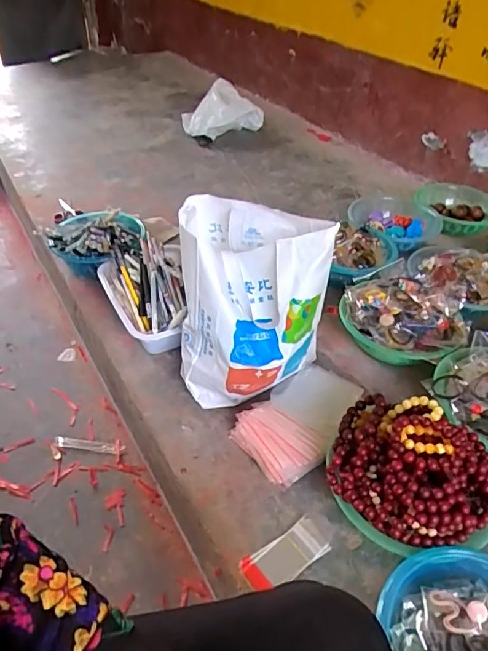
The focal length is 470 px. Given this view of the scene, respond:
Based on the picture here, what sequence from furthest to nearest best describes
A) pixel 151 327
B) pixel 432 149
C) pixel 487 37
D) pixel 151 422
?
pixel 432 149
pixel 487 37
pixel 151 327
pixel 151 422

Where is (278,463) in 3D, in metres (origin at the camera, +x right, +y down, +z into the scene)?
(0.053, 0.213, 0.726)

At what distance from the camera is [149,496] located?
918 mm

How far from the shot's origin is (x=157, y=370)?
0.92 meters

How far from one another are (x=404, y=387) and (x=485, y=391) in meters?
0.15

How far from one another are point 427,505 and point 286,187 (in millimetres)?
1156

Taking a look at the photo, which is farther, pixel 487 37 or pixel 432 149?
pixel 432 149

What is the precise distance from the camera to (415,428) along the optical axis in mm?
649

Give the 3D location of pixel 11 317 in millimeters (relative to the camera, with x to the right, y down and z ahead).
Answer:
(-668, -24, 1350)

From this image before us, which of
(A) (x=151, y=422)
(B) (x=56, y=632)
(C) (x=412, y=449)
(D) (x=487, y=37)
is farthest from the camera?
(D) (x=487, y=37)

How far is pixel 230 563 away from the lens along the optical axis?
0.65 metres

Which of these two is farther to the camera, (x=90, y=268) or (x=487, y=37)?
(x=487, y=37)

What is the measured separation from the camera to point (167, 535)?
871 millimetres

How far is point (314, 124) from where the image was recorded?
2.01 meters

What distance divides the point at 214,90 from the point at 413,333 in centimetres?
125.5

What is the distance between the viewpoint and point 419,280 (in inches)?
38.22

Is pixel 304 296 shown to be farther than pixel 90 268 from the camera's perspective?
No

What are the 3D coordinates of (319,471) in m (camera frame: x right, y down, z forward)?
(0.121, 0.233, 0.755)

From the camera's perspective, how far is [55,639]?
0.985 ft

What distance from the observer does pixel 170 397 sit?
2.836 feet

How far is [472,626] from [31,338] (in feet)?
3.77

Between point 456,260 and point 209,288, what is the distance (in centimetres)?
65.9

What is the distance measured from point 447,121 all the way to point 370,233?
21.57 inches
